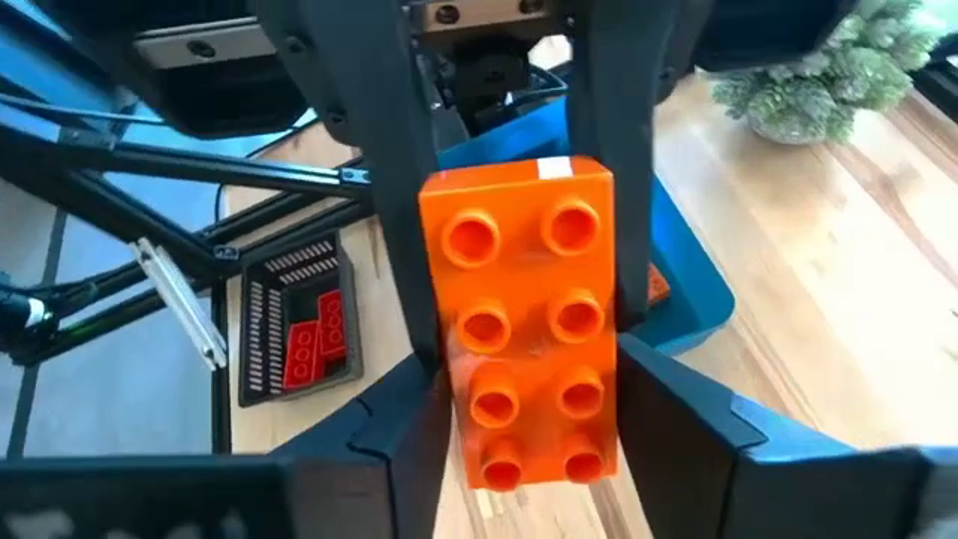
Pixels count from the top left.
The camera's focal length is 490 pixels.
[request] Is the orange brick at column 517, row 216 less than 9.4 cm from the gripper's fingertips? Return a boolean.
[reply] true
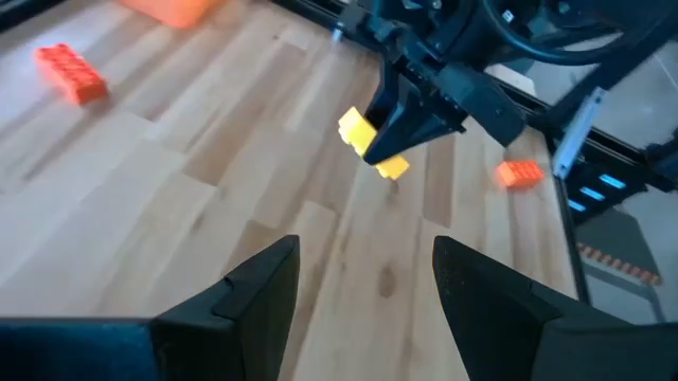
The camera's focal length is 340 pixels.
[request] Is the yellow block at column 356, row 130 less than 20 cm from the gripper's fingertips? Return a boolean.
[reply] true
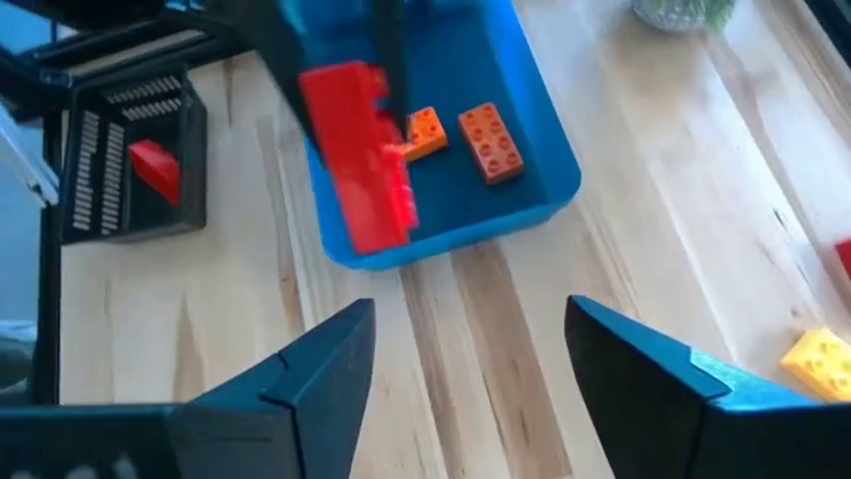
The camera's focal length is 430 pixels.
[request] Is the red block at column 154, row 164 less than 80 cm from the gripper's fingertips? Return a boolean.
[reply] true
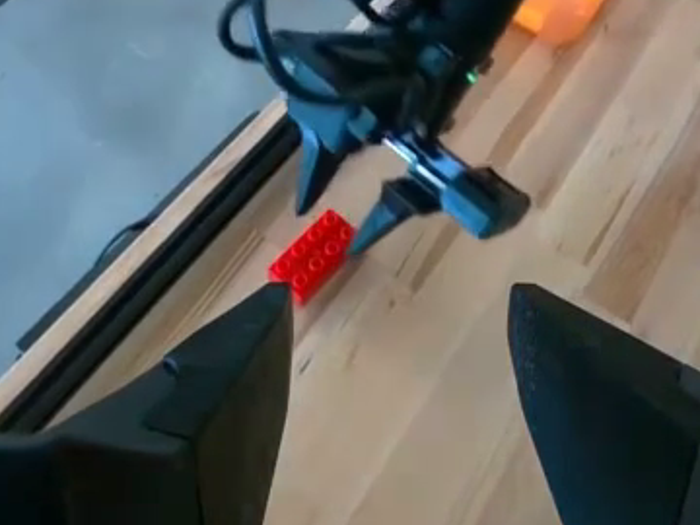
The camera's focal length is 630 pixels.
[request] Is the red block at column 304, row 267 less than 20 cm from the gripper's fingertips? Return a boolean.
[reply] false
